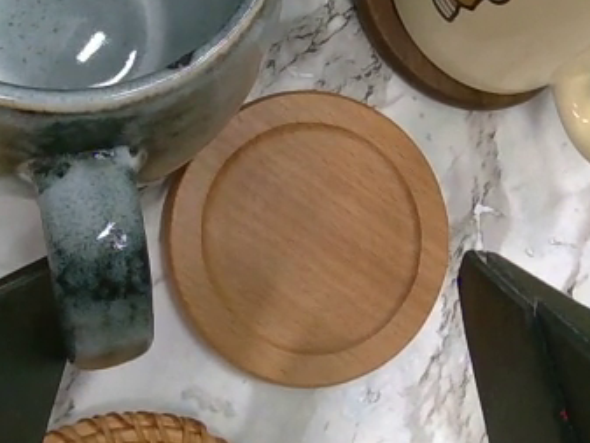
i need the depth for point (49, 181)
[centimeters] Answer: Looks like 12.0 cm.
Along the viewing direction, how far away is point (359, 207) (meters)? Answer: Maybe 0.215 m.
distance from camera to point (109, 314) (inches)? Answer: Roughly 4.7 in.
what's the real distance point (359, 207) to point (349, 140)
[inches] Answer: I'd say 0.8 in.
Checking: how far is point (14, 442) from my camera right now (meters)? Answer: The camera is 0.118 m from point (14, 442).
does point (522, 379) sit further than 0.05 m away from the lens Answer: yep
